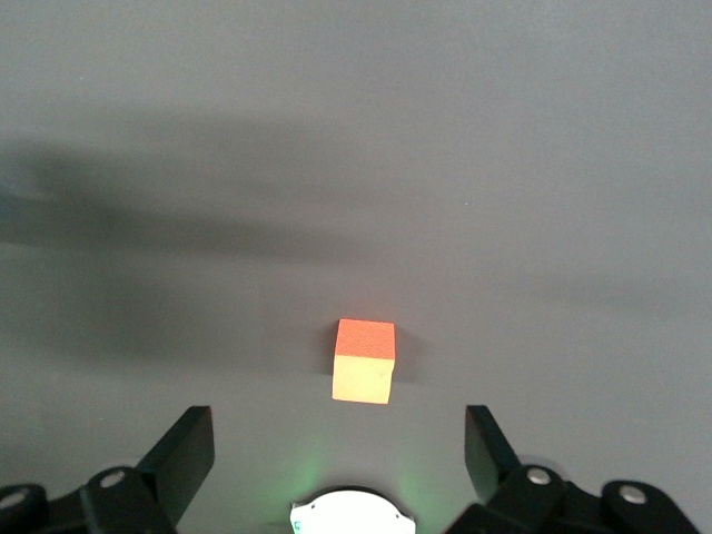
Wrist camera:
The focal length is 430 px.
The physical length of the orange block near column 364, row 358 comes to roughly 8 cm.
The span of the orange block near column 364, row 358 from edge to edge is 6 cm.
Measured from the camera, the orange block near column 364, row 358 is 43 cm away.
